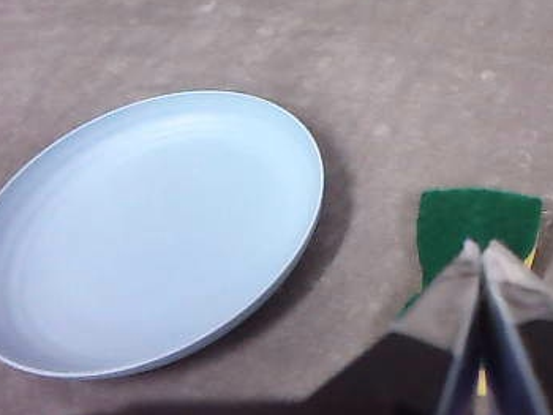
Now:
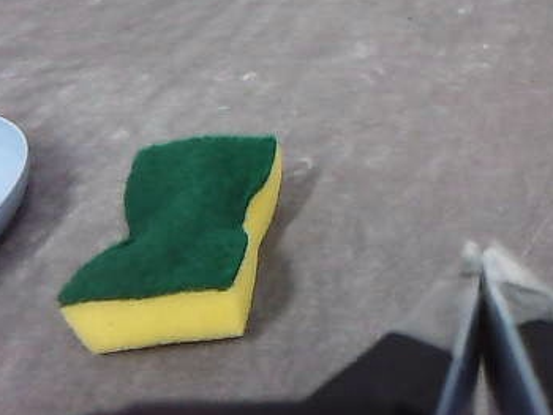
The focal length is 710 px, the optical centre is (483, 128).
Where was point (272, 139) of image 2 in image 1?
[537, 200]
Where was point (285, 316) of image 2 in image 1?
out of view
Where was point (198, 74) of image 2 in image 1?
[439, 64]
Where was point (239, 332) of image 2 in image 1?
hidden
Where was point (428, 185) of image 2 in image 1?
out of view
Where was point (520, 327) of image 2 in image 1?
on the gripper
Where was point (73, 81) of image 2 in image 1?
[327, 52]
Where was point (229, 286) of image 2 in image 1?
hidden
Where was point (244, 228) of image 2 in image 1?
hidden
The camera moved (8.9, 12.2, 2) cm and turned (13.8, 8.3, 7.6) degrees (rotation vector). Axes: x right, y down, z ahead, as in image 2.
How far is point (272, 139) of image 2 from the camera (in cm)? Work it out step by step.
In image 1: (537, 200)
Lens distortion: small
Corrected for the turn = (537, 200) rotated by (-13.8, -8.3, -7.6) degrees = (455, 379)
Disparity in y = 379 − 139 = 240 px
Pixels from centre = 379 − 128 = 251 px
Depth = (focal length × move down − pixels from centre × move ahead) / disparity = (710 × 12.2 − 251 × 2) / 240 = (8662 − 502) / 240 = 8160 / 240 = 34.0 cm
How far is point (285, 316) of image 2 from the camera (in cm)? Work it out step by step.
In image 1: out of view, so can't triangulate
Estimated depth ≈ 29.0 cm
